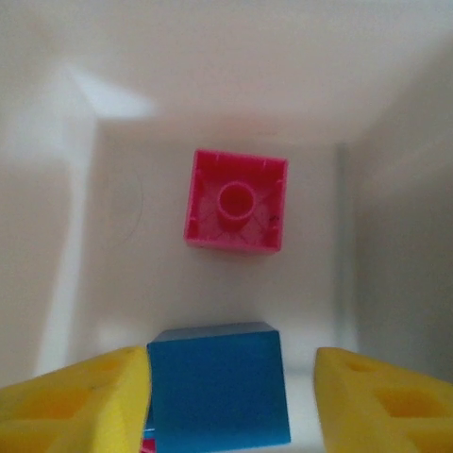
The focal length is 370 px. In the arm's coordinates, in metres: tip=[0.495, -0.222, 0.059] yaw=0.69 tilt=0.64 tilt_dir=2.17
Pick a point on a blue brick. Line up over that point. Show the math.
Blue brick: pixel (219, 386)
Spot straight below the gripper: (226, 354)
Gap right in the image: about -0.002 m
Gap up in the image: about -0.009 m
Image right, in the arm's axes = (cos(yaw), sin(yaw)) = (cos(0.69), sin(0.69)) = (0.771, 0.637)
Image up, in the arm's axes = (-sin(yaw), cos(yaw)) = (-0.637, 0.771)
Move = gap right * image right + gap up * image up = -0.002 * (0.771, 0.637) + (-0.009) * (-0.637, 0.771) = (0.004, -0.008) m
Goal = tip + move = (0.495, -0.222) + (0.004, -0.008) = (0.499, -0.230) m
Distance to move = sqrt(0.004^2 + (-0.008)^2) = 0.009 m
Lined up before moving (within 0.02 m)? 0.009 < 0.02, so yes
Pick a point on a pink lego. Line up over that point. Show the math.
Pink lego: pixel (238, 189)
Spot straight below the gripper: (226, 354)
Gap right in the image: about 0.004 m
Gap up in the image: about 0.052 m
Image right, in the arm's axes = (cos(yaw), sin(yaw)) = (cos(0.69), sin(0.69)) = (0.771, 0.637)
Image up, in the arm's axes = (-sin(yaw), cos(yaw)) = (-0.637, 0.771)
Move = gap right * image right + gap up * image up = 0.004 * (0.771, 0.637) + 0.052 * (-0.637, 0.771) = (-0.030, 0.043) m
Goal = tip + move = (0.495, -0.222) + (-0.030, 0.043) = (0.465, -0.179) m
Distance to move = sqrt((-0.030)^2 + 0.043^2) = 0.052 m
Lined up before moving (within 0.02 m)? 0.052 >= 0.02, so no
